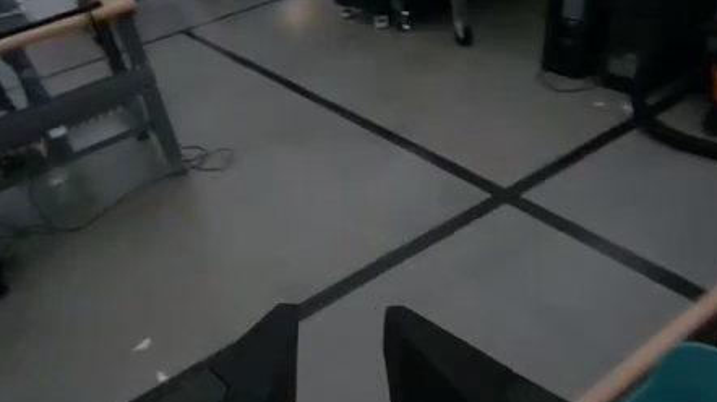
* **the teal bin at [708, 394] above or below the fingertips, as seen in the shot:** below
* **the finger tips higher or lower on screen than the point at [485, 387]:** higher
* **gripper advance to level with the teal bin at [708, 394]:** 9.8 in
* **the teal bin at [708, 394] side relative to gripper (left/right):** right
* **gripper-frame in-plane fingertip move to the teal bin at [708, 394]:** 12.2 in to the right, 7.7 in down
